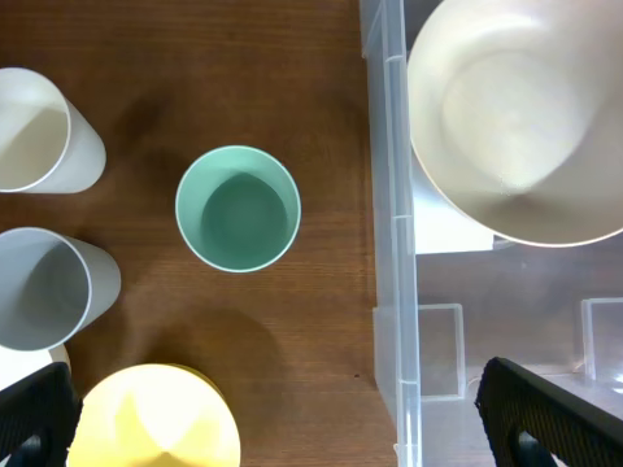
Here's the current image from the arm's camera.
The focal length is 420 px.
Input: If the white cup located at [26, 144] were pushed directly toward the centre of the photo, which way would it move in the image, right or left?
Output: right
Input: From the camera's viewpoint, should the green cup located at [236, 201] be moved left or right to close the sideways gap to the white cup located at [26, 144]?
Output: left
